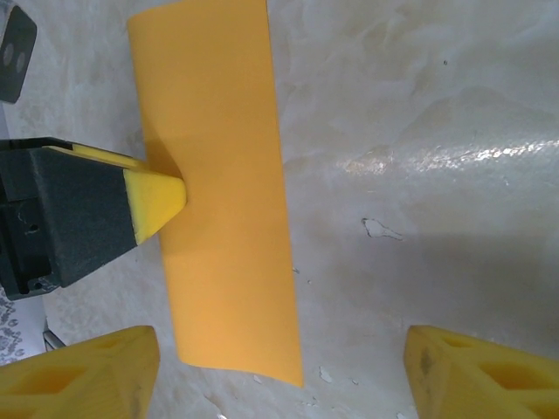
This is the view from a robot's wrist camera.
Find the depth of the point at (379, 386).
Answer:
140 mm
Find the depth of the point at (375, 103).
Answer:
121 mm
Find the depth of the point at (104, 174).
Answer:
145 mm
Find the depth of the point at (188, 208).
Answer:
202 mm
